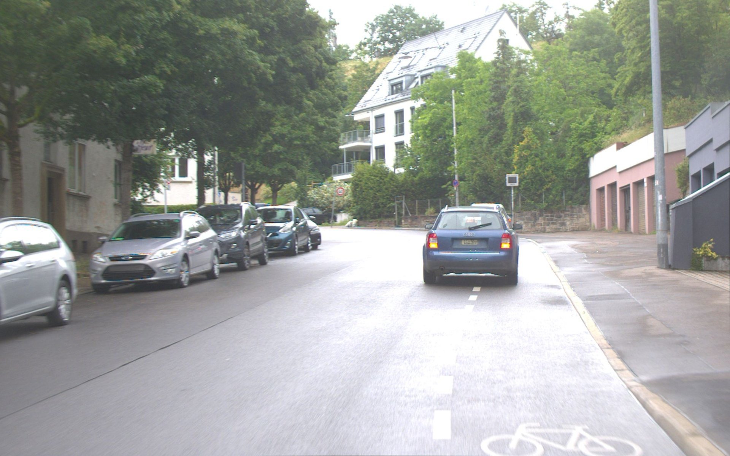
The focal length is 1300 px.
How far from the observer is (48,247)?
17327 millimetres

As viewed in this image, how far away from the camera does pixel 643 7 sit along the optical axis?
5891 centimetres

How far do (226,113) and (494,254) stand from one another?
58.6ft

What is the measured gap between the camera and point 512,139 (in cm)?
7584

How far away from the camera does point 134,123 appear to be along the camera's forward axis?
30.8 meters

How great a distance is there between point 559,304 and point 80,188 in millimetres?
21446

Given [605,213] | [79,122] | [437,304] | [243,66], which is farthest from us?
[605,213]

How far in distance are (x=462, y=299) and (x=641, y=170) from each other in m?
40.2

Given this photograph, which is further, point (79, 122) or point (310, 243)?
point (310, 243)

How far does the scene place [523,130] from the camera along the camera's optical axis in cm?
7209

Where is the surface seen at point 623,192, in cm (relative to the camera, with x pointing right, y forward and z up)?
(1289, 6445, 153)

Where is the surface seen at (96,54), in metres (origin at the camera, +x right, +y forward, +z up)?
(-4.88, 23.90, 3.09)

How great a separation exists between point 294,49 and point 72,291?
21.3 metres

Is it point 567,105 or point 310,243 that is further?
point 567,105

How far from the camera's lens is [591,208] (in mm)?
69217

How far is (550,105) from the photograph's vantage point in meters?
75.8

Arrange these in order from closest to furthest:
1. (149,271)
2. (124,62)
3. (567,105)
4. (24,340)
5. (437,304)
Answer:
1. (24,340)
2. (437,304)
3. (149,271)
4. (124,62)
5. (567,105)

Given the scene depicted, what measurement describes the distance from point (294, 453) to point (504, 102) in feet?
232

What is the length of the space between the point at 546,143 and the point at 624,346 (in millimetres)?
56663

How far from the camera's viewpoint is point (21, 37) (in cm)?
1884

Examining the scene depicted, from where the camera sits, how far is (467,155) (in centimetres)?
7838

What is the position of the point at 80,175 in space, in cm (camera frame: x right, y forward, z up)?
(-817, 3778, 137)

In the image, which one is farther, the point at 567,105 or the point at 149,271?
the point at 567,105
